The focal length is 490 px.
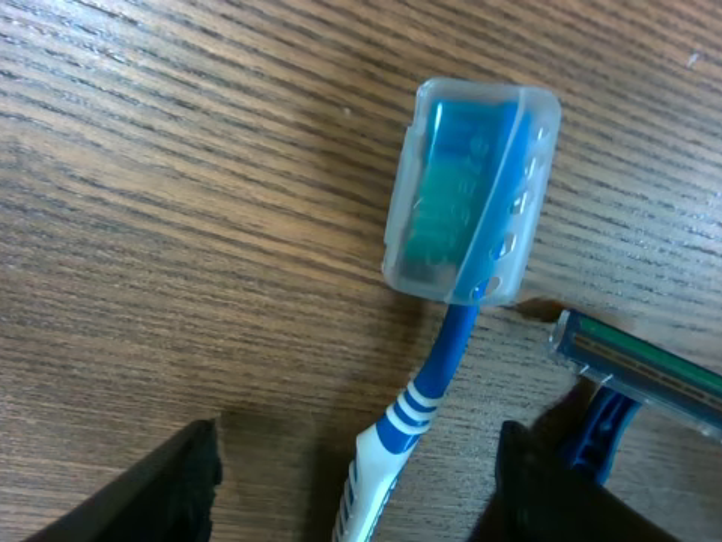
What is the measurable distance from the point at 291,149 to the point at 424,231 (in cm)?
2.9

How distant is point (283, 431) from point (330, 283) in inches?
1.49

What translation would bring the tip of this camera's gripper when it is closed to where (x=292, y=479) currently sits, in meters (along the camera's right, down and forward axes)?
(-0.016, 0.016, 0.022)

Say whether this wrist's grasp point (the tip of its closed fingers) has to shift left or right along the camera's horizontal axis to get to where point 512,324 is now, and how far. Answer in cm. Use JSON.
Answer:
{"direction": "right", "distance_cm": 3.5}

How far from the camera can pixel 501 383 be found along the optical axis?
0.115 meters

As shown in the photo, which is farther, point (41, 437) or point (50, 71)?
point (41, 437)

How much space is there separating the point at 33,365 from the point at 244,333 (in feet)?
0.141

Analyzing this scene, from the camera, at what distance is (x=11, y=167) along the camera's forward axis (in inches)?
3.37

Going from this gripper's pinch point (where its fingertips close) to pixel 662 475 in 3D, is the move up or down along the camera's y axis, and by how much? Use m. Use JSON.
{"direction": "down", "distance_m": 0.022}

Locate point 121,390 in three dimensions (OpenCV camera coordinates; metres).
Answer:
(-0.051, 0.025, 0.103)

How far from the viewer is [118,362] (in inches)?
3.97

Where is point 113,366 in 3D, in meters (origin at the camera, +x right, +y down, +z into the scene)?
(-0.052, 0.020, 0.101)

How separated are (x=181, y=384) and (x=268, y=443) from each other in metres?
0.025

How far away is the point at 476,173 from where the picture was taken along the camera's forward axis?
79 mm

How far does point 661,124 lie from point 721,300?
1.88 inches

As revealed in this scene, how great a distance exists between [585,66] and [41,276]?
0.111m

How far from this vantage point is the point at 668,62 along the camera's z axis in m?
0.094

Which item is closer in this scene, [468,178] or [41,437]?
[468,178]

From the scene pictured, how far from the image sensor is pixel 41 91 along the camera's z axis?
0.269ft

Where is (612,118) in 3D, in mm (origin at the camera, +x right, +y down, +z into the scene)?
(50, -30, 96)

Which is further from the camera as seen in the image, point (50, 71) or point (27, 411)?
point (27, 411)

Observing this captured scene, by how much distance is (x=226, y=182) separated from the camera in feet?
0.300

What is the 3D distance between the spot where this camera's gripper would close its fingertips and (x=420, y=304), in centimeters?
3.2

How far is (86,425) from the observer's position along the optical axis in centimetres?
10.5

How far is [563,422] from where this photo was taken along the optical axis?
12.2cm
